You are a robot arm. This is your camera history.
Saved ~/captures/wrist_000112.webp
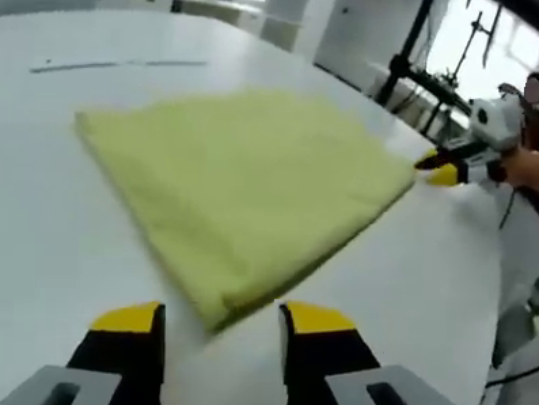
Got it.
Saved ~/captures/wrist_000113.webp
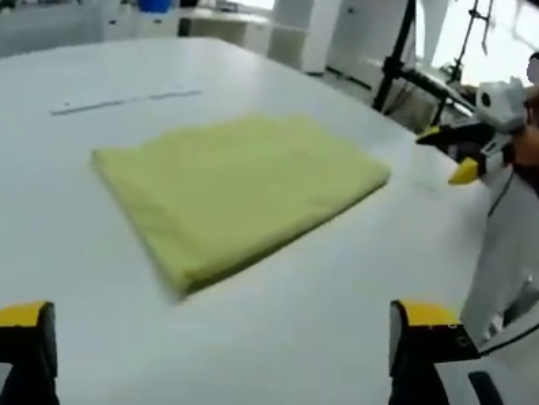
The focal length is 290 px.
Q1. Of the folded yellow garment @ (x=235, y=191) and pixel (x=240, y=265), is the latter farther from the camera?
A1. No

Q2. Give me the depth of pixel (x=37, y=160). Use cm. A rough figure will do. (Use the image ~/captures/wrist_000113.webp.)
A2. The estimated depth of pixel (x=37, y=160) from the camera is 27 cm.

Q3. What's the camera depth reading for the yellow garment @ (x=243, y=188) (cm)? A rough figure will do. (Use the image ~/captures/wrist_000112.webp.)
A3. From where the picture was taken, the yellow garment @ (x=243, y=188) is about 22 cm away.

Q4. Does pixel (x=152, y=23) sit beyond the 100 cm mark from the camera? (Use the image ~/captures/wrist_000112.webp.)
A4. No

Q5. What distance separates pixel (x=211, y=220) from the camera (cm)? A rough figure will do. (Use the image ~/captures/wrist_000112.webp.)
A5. The range from the camera to pixel (x=211, y=220) is 18 cm.

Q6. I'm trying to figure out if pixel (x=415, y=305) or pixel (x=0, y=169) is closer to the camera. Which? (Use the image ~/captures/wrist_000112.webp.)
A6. Comparing pixel (x=415, y=305) with pixel (x=0, y=169), the nearer to the camera is pixel (x=0, y=169).

